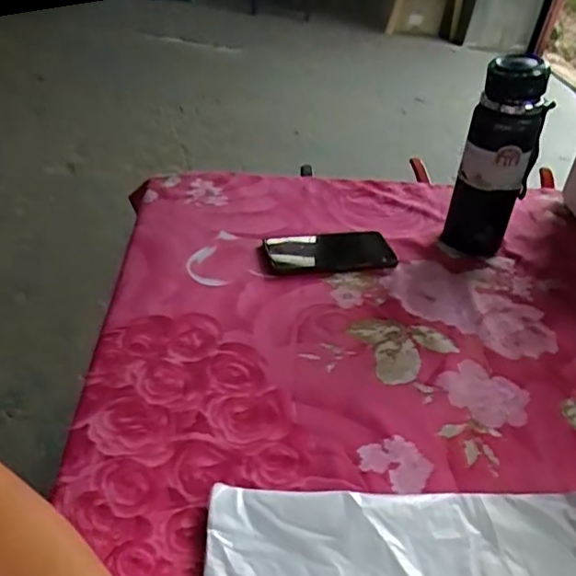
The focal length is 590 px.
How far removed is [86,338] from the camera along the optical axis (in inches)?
53.56

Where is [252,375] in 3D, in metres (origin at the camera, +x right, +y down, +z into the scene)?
(-0.034, 0.085, 0.568)

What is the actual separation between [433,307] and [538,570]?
0.301m

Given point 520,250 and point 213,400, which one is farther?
point 520,250

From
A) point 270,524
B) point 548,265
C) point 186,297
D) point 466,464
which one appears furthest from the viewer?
point 548,265

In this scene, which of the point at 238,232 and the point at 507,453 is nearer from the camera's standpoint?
the point at 507,453

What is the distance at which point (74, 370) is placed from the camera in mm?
1265

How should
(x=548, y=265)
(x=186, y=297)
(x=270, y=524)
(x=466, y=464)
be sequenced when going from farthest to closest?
(x=548, y=265) > (x=186, y=297) > (x=466, y=464) > (x=270, y=524)

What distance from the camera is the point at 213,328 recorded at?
0.615 meters

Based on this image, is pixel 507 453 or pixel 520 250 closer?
pixel 507 453

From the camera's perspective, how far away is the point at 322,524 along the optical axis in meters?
0.443

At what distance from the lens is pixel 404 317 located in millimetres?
650

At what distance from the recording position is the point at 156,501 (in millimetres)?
458

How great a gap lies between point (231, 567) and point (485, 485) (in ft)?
0.736

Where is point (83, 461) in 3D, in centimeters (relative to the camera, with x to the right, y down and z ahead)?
(-16.9, 14.4, 48.5)

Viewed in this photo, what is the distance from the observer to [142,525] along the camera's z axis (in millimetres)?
438

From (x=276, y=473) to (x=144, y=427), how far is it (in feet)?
0.402

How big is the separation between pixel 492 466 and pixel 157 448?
288 mm

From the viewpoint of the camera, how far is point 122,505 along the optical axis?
45.4 centimetres

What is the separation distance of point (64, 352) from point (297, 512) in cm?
99.6

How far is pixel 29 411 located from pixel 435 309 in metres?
0.964

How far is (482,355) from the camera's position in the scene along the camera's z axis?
612 millimetres

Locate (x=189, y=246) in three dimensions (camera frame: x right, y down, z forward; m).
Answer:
(-0.122, -0.052, 0.726)
